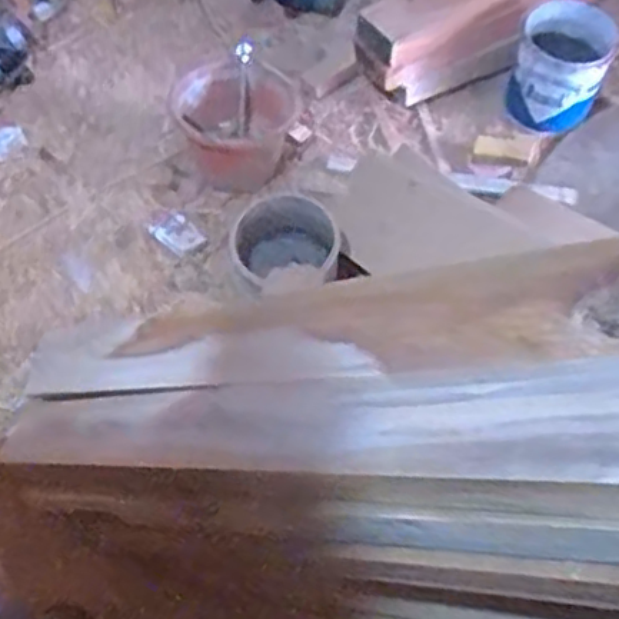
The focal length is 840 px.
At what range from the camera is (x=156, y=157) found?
5.731ft

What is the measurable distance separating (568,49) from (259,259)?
762 millimetres

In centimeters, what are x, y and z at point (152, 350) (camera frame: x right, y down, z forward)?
(-22.3, 6.0, 118.2)

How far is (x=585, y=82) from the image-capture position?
5.281 feet

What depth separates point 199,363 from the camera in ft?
3.53

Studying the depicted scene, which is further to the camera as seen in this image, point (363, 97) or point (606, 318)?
point (363, 97)

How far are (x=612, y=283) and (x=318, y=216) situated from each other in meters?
0.84

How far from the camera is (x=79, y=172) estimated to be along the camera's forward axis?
66.69 inches

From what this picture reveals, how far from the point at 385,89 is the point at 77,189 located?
647 millimetres

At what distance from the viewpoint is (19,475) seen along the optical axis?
1.32 metres

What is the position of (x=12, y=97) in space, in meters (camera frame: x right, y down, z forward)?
(-0.619, -0.435, 1.778)

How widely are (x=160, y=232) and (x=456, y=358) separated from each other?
0.93 meters

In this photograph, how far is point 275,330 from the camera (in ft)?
3.33

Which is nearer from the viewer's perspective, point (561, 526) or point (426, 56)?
point (561, 526)

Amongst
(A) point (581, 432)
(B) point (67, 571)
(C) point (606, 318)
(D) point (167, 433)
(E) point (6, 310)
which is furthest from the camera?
(E) point (6, 310)

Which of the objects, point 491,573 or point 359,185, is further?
point 359,185

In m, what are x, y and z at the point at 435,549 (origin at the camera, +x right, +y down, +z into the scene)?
(0.116, 0.223, 0.762)

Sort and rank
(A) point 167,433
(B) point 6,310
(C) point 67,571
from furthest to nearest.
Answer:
(B) point 6,310, (C) point 67,571, (A) point 167,433

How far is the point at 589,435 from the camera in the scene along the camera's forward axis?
0.61 m

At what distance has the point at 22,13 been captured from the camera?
1838mm

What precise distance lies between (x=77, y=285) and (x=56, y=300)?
49mm

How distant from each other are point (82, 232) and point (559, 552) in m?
1.19

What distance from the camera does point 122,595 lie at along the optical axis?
4.072 ft
